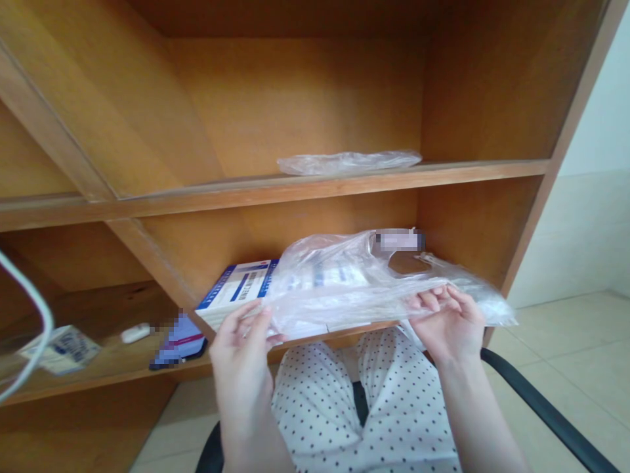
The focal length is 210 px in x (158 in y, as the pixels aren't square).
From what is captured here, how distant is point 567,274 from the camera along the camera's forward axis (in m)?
0.947

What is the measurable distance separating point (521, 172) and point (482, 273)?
28.9 cm

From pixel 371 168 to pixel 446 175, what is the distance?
11.7 cm

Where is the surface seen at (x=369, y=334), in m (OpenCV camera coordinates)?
(0.155, 0.366, 0.579)

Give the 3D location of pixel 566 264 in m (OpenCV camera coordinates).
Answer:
(1.309, 0.191, 0.915)

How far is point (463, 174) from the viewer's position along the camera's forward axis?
0.798 feet

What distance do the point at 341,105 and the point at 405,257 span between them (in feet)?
1.752

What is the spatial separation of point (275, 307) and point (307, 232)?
1.368 ft

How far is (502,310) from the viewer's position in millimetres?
338

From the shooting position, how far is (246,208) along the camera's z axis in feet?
1.985

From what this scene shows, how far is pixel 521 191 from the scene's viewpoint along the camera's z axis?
11.28 inches

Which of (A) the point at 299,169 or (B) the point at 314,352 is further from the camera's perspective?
(B) the point at 314,352

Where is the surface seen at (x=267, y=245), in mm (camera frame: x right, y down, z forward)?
(-139, 35, 675)

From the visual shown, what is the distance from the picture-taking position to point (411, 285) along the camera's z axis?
24.3cm

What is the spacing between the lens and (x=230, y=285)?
0.367m

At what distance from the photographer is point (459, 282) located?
1.393 ft

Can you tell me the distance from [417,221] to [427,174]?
1.500 feet

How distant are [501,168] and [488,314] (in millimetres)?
330

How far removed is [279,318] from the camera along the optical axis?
259mm
